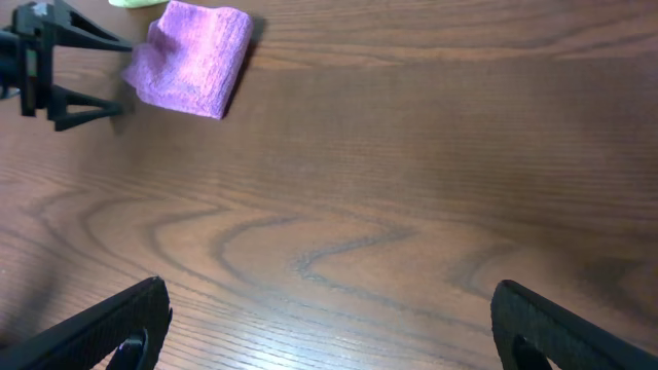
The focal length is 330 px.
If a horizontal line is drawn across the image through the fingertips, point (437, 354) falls below it.
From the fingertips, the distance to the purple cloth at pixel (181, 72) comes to 0.415 metres.
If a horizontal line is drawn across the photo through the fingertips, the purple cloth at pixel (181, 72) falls above it.
